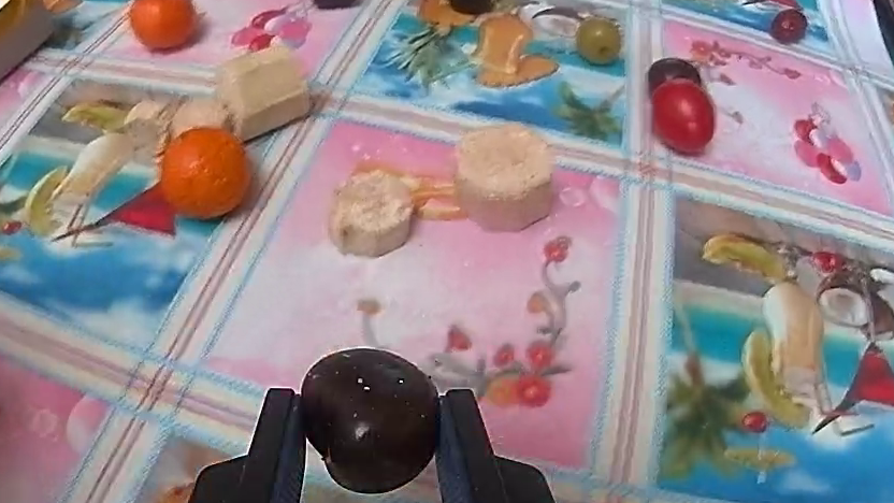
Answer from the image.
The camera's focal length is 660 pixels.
I'm curious how wide the mandarin at (202, 172) is. [meters] Return JSON.
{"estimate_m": 0.033}
Find the distance between the mandarin at (202, 172) and the camera. [meters] Return JSON.
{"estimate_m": 0.227}
From the camera, how far is the red fruit at (686, 118) in meters? Return JSON.
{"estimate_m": 0.249}
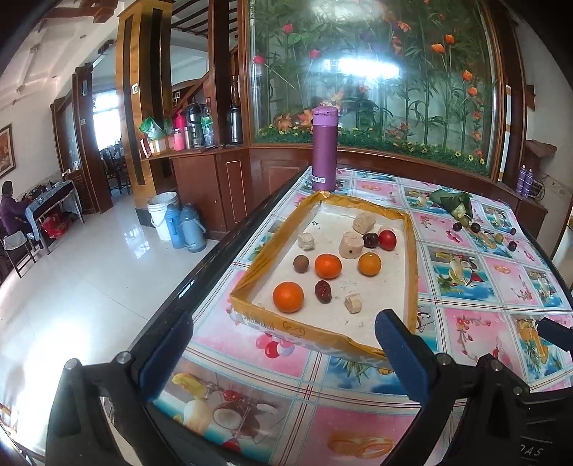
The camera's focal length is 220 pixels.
I'm curious how wide the orange at (287, 295) is. [meters] Return JSON.
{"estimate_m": 0.034}
Find the distance between the tray at (335, 209) and the camera. [meters] Return JSON.
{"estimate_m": 0.416}
From the camera, how far is the brown round fruit at (323, 291) in meters? Return JSON.
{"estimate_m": 0.250}
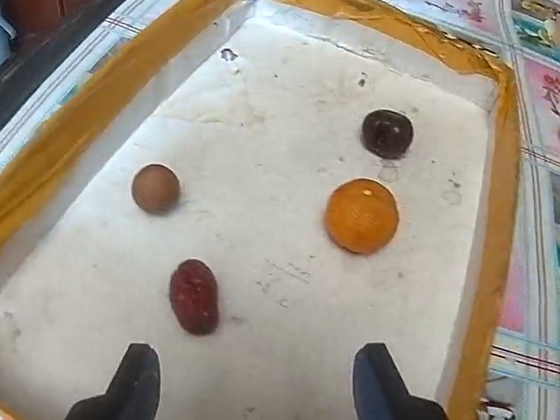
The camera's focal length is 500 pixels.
I'm curious how wide the small orange fruit at (363, 219) is. [meters] Return JSON.
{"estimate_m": 0.031}
Find the distance between the red fruit at (191, 292) and the camera. [meters] Return JSON.
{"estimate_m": 0.185}
From the camera, how far is the small orange fruit at (363, 219) in meters? Return JSON.
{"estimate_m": 0.204}
